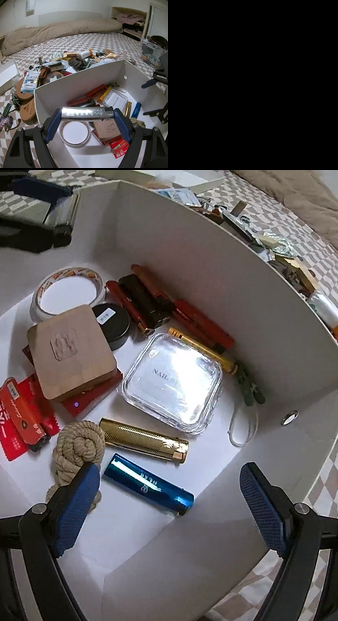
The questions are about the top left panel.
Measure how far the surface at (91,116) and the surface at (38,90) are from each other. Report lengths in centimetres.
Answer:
My estimate is 13.4 centimetres.
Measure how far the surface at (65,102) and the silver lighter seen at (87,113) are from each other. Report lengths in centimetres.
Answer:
My estimate is 15.7 centimetres.
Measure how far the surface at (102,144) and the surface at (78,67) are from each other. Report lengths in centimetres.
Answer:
My estimate is 30.6 centimetres.
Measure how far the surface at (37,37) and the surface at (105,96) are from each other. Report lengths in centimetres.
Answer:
My estimate is 101.9 centimetres.
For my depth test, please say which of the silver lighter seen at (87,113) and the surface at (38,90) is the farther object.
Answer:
The surface at (38,90) lies farther out.
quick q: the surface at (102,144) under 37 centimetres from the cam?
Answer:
yes
